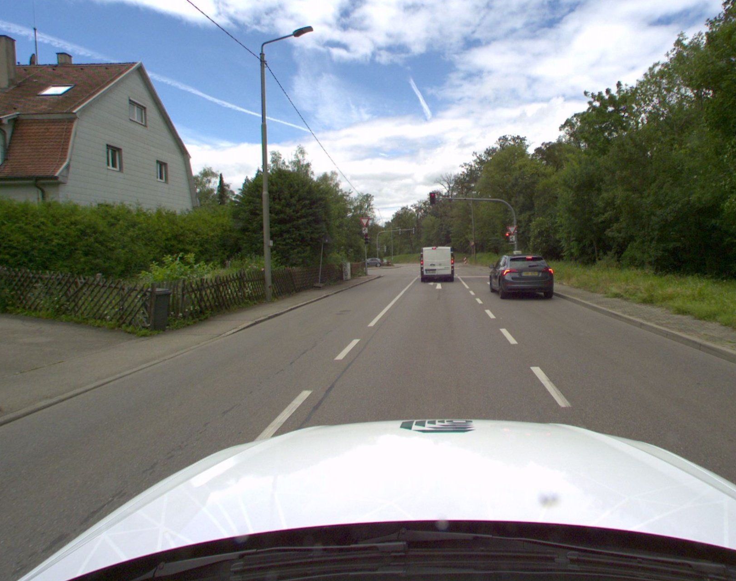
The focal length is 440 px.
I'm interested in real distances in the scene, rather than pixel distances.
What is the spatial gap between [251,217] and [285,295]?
4253 millimetres

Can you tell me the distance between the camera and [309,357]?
23.3ft

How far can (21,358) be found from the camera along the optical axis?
8.11 m

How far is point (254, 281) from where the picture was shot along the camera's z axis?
49.4ft

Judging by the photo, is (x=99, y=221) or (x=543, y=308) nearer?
(x=543, y=308)

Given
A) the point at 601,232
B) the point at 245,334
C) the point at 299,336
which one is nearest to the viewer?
the point at 299,336

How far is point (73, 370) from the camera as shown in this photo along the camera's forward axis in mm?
7510

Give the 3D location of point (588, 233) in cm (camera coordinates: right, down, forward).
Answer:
(1448, -362, 2697)

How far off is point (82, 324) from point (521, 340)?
9407 mm

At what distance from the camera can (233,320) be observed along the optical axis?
1184cm

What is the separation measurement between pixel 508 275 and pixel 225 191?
233ft

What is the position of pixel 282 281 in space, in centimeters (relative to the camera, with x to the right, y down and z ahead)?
(-307, -38, 1742)

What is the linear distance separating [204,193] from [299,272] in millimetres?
62857

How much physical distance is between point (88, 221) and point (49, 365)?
24.5 ft

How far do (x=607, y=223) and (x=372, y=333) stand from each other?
23.3 metres

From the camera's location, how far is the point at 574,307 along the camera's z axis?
11.8 meters

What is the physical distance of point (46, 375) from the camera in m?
7.24

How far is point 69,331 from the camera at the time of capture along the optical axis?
10269mm

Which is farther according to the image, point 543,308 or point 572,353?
point 543,308

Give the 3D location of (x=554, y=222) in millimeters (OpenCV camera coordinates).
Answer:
(15886, -5627, 35130)

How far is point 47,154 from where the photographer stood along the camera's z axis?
20929 mm

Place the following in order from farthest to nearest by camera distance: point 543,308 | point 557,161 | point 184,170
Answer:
point 557,161 → point 184,170 → point 543,308

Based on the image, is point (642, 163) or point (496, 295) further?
point (642, 163)
